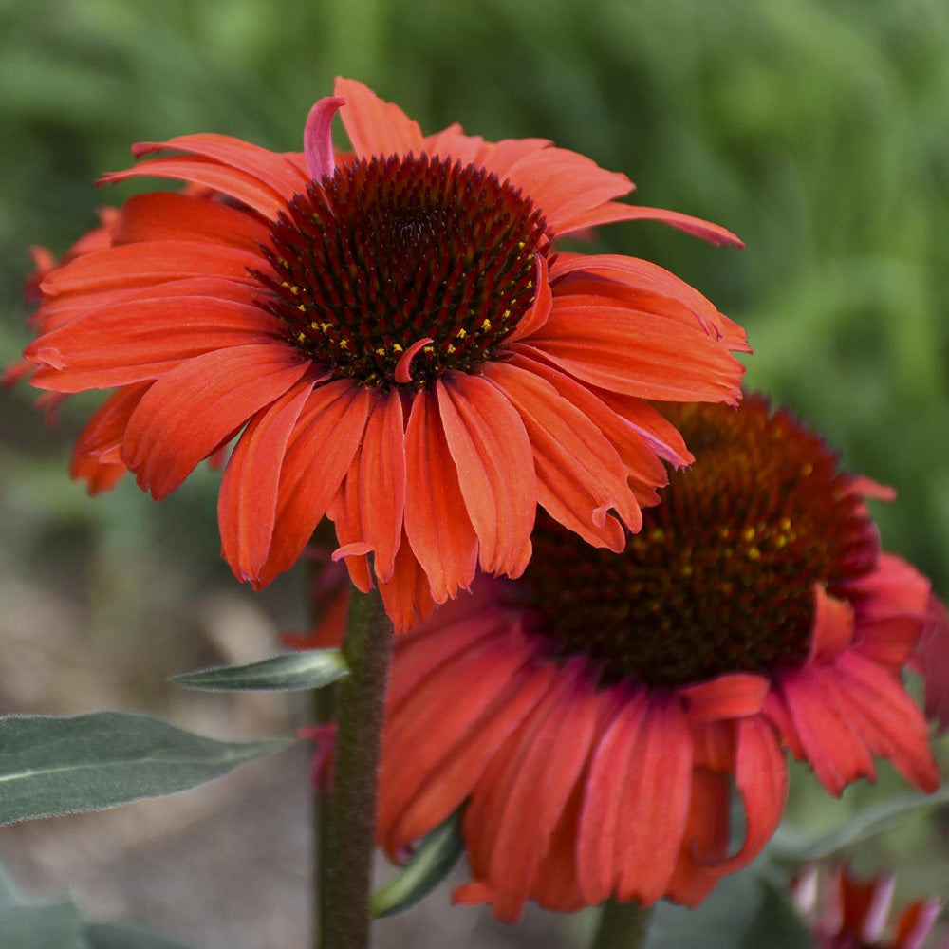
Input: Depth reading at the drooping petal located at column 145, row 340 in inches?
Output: 8.7 inches.
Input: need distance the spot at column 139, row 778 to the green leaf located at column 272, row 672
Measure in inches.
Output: 0.8 inches.
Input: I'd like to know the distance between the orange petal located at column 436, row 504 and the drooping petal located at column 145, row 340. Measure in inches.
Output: 1.6 inches.
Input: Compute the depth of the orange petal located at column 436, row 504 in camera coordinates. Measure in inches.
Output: 8.4 inches.
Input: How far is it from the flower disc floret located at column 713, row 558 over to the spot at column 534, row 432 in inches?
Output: 2.2 inches.
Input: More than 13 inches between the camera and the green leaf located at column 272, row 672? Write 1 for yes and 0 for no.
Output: 0
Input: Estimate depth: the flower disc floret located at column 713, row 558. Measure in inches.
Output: 10.4 inches.
